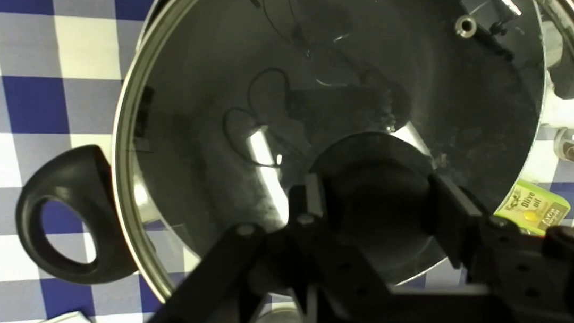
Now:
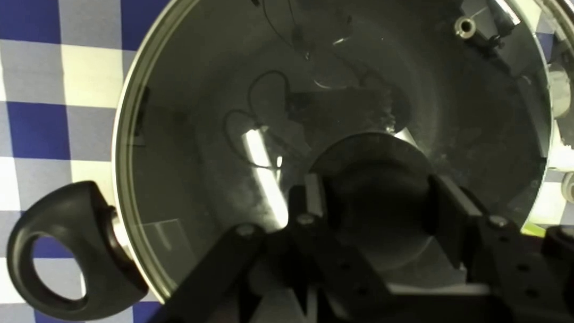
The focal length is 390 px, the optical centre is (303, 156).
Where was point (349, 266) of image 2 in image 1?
on the gripper
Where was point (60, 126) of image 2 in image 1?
[58, 101]
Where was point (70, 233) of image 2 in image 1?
[77, 196]
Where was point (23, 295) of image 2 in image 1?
[33, 257]
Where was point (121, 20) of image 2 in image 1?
out of view
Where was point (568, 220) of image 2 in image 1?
[561, 177]
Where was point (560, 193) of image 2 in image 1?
[553, 152]
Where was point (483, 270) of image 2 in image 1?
on the gripper
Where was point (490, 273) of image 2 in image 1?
on the gripper
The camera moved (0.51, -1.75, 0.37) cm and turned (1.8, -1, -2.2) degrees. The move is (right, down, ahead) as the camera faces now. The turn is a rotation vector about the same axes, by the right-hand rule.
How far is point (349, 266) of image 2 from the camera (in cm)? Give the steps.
Same point in image 1: it moves with the camera, so can't triangulate
Depth ≈ 9.6 cm
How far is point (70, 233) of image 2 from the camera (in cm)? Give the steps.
Same point in image 1: (77, 196)
Lens distortion: small
Without the rotation = (77, 196) rotated by (-1.8, 1, 2.2) degrees = (84, 199)
Parallax in y = 199 - 233 = -34 px
Pixels from centre = 199 - 156 = 43 px
Depth = (focal length · move down - pixels from centre · move ahead) / parallax = (390 · (-1.75) - 43 · 0.37) / (-34) = (-682.5 - 15.91) / (-34) = -698.41 / (-34) = 20.5 cm
